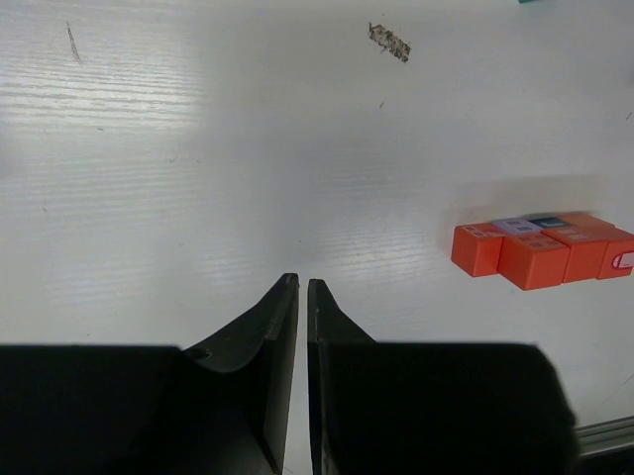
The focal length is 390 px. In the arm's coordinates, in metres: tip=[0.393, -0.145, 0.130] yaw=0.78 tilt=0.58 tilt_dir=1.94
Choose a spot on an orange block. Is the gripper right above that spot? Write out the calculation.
Orange block: at (533, 261)
Going straight down, the gripper lands at: (264, 206)
Gap right in the image ≈ 0.166 m
Gap up in the image ≈ -0.032 m
Image right, in the arm's axes = (cos(yaw), sin(yaw)) = (cos(0.78), sin(0.78)) = (0.711, 0.703)
Image up, in the arm's axes = (-sin(yaw), cos(yaw)) = (-0.703, 0.711)
Move = gap right × image right + gap up × image up = 0.166 × (0.711, 0.703) + (-0.032) × (-0.703, 0.711) = (0.141, 0.094) m
Goal = tip + move = (0.393, -0.145) + (0.141, 0.094) = (0.534, -0.051) m
Distance to move = √(0.141² + 0.094²) = 0.169 m
Lined up (within 0.02 m)? 0.169 ≥ 0.02, so no
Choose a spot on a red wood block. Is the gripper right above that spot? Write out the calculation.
Red wood block: at (588, 247)
Going straight down, the gripper lands at: (264, 206)
Gap right in the image ≈ 0.207 m
Gap up in the image ≈ -0.025 m
Image right, in the arm's axes = (cos(yaw), sin(yaw)) = (cos(0.78), sin(0.78)) = (0.711, 0.703)
Image up, in the arm's axes = (-sin(yaw), cos(yaw)) = (-0.703, 0.711)
Move = gap right × image right + gap up × image up = 0.207 × (0.711, 0.703) + (-0.025) × (-0.703, 0.711) = (0.165, 0.128) m
Goal = tip + move = (0.393, -0.145) + (0.165, 0.128) = (0.558, -0.017) m
Distance to move = √(0.165² + 0.128²) = 0.209 m
Lined up (within 0.02 m)? 0.209 ≥ 0.02, so no
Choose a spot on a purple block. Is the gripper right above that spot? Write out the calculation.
Purple block: at (516, 227)
Going straight down, the gripper lands at: (264, 206)
Gap right in the image ≈ 0.185 m
Gap up in the image ≈ -0.023 m
Image right, in the arm's axes = (cos(yaw), sin(yaw)) = (cos(0.78), sin(0.78)) = (0.711, 0.703)
Image up, in the arm's axes = (-sin(yaw), cos(yaw)) = (-0.703, 0.711)
Move = gap right × image right + gap up × image up = 0.185 × (0.711, 0.703) + (-0.023) × (-0.703, 0.711) = (0.148, 0.114) m
Goal = tip + move = (0.393, -0.145) + (0.148, 0.114) = (0.541, -0.031) m
Distance to move = √(0.148² + 0.114²) = 0.187 m
Lined up (within 0.02 m)? 0.187 ≥ 0.02, so no
